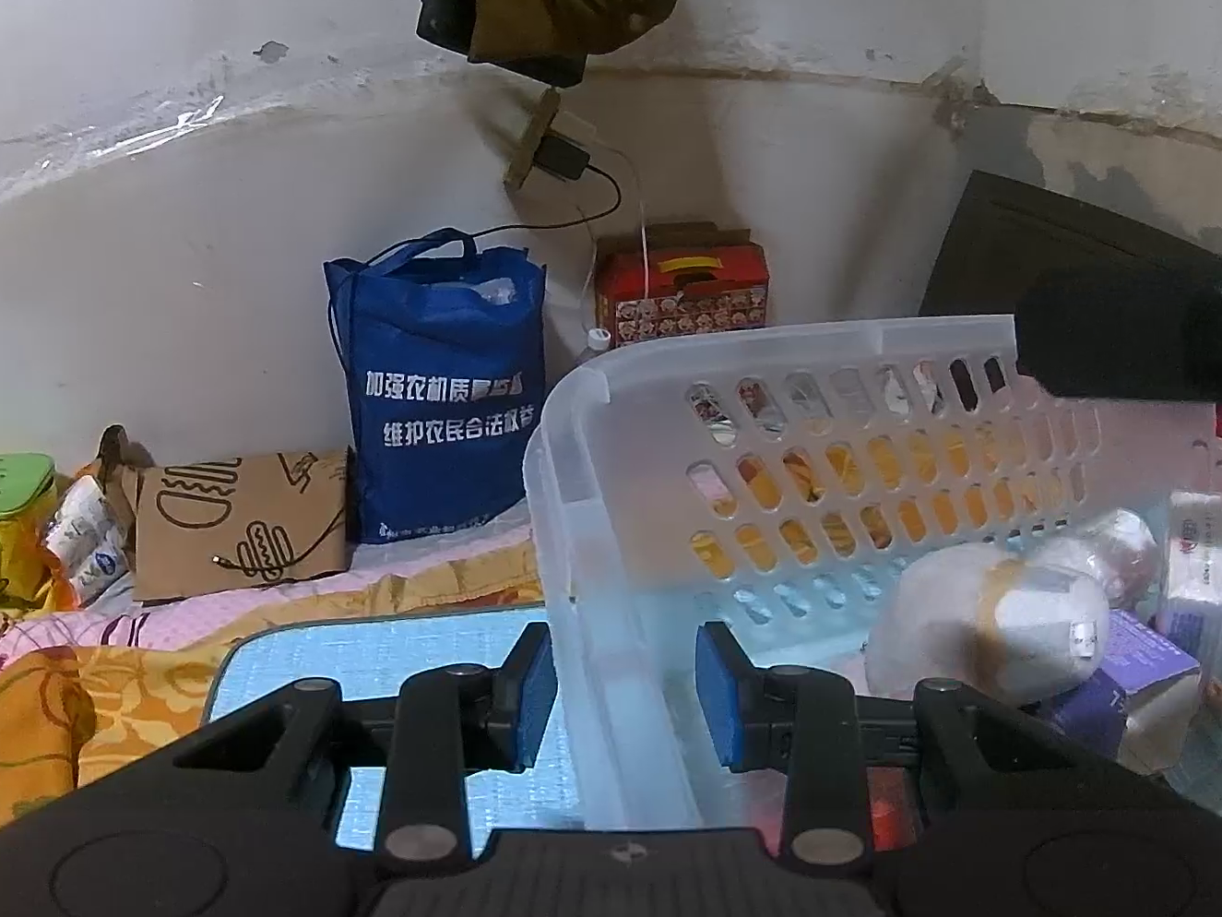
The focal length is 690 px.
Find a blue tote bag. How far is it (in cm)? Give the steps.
Position in the image: (444, 392)
Endpoints: (347, 395), (545, 368)
Size in pixels = sqrt((545 - 347)^2 + (395 - 368)^2) = 200 px
Actual size: about 24.4 cm
Distance = focal length * actual size / size in pixels = 690 * 24.4 / 200 = 84.2 cm
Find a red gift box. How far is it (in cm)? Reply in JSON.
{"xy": [683, 286], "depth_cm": 96.1}
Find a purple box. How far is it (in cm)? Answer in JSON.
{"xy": [1126, 673], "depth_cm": 16.5}
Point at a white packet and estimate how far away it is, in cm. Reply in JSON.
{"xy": [1195, 558], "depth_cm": 17.1}
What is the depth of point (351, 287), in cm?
73.3
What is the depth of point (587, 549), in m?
0.141
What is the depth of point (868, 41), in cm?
90.6
